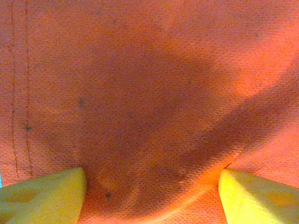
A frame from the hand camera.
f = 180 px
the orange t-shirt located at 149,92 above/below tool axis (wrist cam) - 0.041 metres up
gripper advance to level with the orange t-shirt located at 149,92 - 0.014 metres
